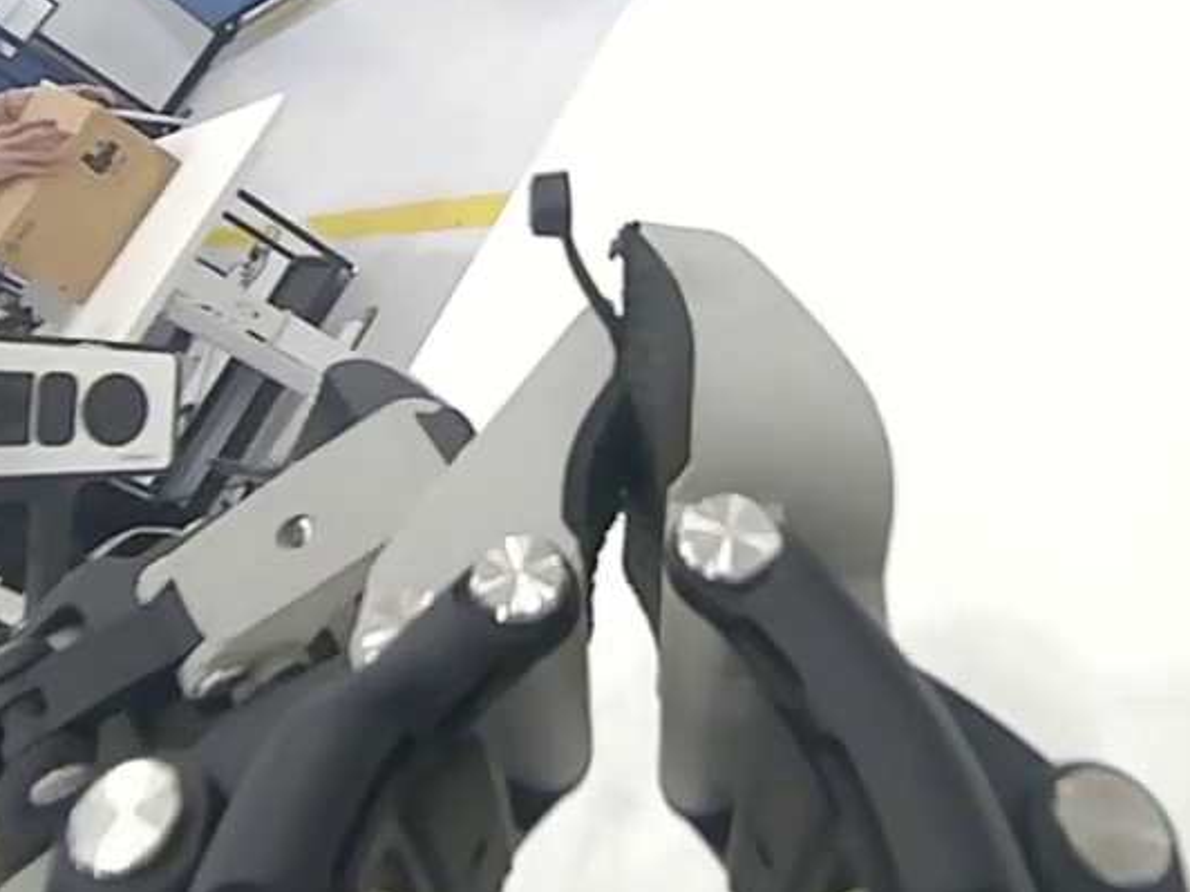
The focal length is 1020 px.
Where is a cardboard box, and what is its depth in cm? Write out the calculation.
Location: (59, 233)
Opposite edges: (13, 270), (113, 116)
Span in the image = √((113 - 13)² + (270 - 116)²) = 184 px
Real span ≈ 29.1 cm
Depth = focal length · real span / span in the image = 1020 · 29.1 / 184 = 161.3 cm
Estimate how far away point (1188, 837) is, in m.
0.228
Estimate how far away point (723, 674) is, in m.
0.085
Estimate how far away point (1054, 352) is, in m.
0.322
